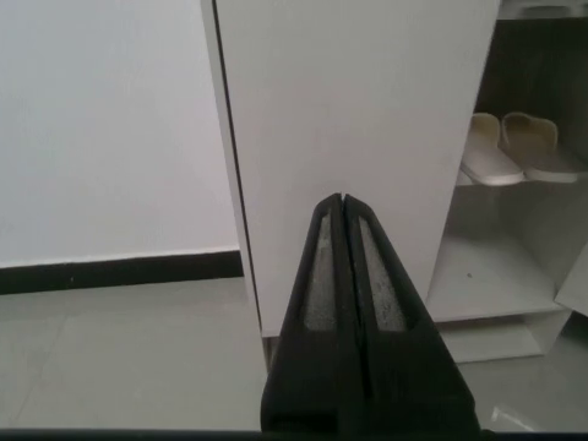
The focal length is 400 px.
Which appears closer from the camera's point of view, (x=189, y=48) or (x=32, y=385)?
(x=189, y=48)

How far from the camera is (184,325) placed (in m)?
0.752

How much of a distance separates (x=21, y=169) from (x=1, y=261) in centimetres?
22.2

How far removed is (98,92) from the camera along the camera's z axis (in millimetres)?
603

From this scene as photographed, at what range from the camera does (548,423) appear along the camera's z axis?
1.998 feet

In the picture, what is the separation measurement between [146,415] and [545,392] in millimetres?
647

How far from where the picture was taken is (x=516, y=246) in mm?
686

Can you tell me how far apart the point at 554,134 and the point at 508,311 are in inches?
10.49

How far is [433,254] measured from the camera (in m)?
0.496

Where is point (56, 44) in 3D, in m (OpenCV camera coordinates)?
(-0.321, -0.239, 0.562)

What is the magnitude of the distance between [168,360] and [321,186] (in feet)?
1.536

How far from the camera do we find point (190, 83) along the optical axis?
603mm

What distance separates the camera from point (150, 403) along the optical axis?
653mm

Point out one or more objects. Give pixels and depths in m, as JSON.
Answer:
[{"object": "closed door", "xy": [348, 110], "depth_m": 0.369}]

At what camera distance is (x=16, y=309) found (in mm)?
795

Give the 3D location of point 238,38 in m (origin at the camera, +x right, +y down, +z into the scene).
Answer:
(-0.044, -0.143, 0.322)

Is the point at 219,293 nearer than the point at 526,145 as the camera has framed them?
No

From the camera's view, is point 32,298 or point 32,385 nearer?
point 32,385
